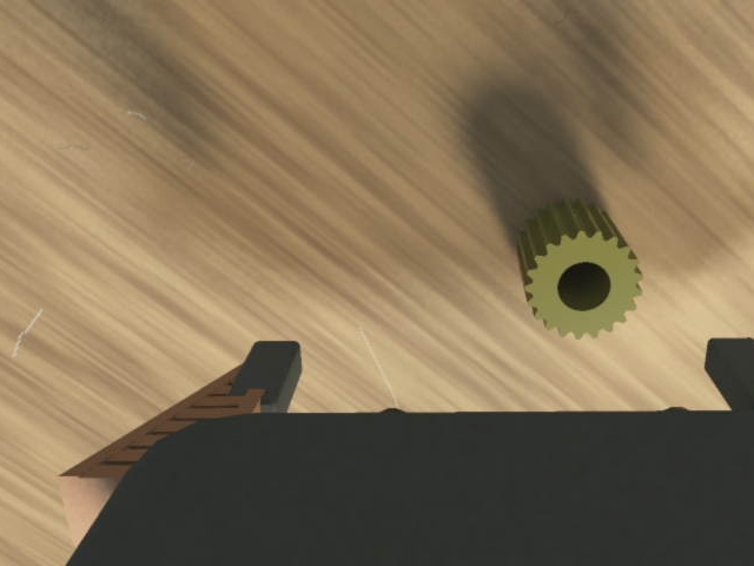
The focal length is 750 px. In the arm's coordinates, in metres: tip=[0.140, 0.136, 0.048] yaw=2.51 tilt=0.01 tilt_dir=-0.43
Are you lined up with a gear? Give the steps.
Gear: at (584, 282)
Where the gripper would land: (495, 295)
Gap right in the image: about 0.018 m
Gap up in the image: about 0.007 m
Image right, in the arm's axes = (cos(yaw), sin(yaw)) = (cos(2.51), sin(2.51)) = (-0.807, 0.590)
Image up, in the arm's axes = (-sin(yaw), cos(yaw)) = (-0.590, -0.807)
Move = gap right * image right + gap up * image up = 0.018 * (-0.807, 0.590) + 0.007 * (-0.590, -0.807) = (-0.019, 0.005) m
New position = tip + move = (0.140, 0.136) + (-0.019, 0.005) = (0.121, 0.141) m
Length of the move = sqrt((-0.019)^2 + 0.005^2) = 0.01965 m
Lined up (within 0.02 m)? 0.01965 < 0.02, so yes
